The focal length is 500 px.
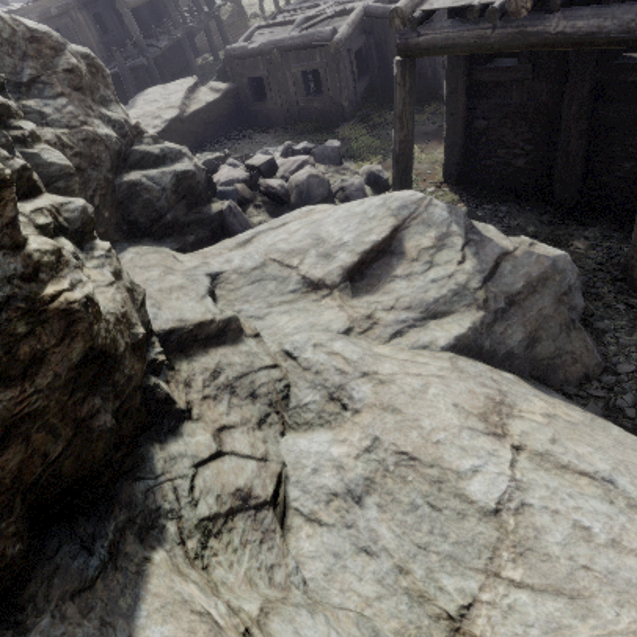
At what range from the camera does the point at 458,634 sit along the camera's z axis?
4.28 m

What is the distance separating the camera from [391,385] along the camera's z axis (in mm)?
6045

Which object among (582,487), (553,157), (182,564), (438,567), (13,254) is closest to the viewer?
(13,254)

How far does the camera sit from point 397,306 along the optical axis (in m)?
7.67

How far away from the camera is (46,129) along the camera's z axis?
7.14 m

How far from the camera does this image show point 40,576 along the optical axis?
3.47 metres

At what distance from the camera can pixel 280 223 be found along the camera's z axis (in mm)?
9555

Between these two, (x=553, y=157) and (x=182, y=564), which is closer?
(x=182, y=564)

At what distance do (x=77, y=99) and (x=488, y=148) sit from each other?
29.5 feet

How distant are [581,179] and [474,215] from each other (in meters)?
2.31

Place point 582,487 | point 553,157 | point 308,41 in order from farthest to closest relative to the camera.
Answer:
point 308,41 > point 553,157 > point 582,487

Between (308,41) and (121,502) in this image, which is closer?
(121,502)

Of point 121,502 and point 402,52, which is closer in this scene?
point 121,502

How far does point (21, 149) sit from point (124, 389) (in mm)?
3477

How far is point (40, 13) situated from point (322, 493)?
79.8ft

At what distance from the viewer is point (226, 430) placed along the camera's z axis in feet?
18.1

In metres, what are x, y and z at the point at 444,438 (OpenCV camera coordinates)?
(1.24, 1.18, 5.44)

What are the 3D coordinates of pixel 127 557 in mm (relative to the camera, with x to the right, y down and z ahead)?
(-1480, 1824, 3899)

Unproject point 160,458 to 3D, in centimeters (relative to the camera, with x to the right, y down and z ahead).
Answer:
(-150, 131, 473)

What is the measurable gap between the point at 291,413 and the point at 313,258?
2935mm

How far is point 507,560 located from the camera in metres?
4.58

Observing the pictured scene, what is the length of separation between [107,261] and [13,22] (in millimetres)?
6227

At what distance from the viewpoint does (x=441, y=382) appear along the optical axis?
6.26 m
